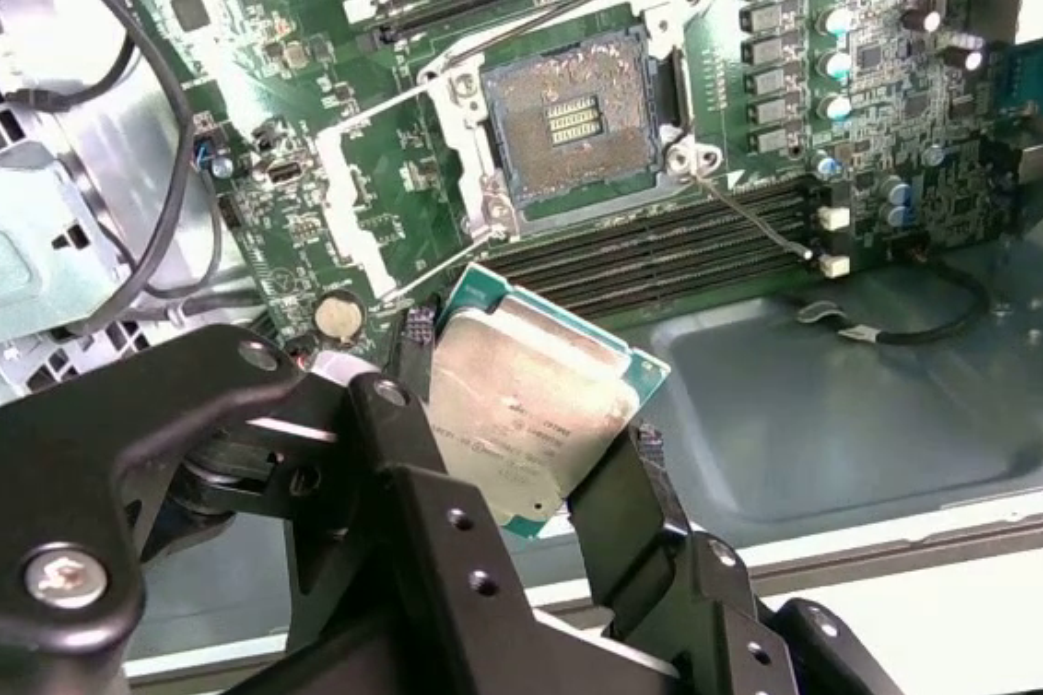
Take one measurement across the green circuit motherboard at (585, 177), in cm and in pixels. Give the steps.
Real span ≈ 29.8 cm
Edges: (218, 177), (986, 177)
Span in pixels = 986 - 218 = 768 px
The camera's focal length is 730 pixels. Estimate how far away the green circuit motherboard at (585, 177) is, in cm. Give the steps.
Depth = focal length × real span / span in pixels = 730 × 29.8 / 768 = 28.3 cm
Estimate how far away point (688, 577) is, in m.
0.115
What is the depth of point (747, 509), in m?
0.221
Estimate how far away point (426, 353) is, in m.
0.137
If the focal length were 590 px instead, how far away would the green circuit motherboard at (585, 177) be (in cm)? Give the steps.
Depth = focal length × real span / span in pixels = 590 × 29.8 / 768 = 22.9 cm
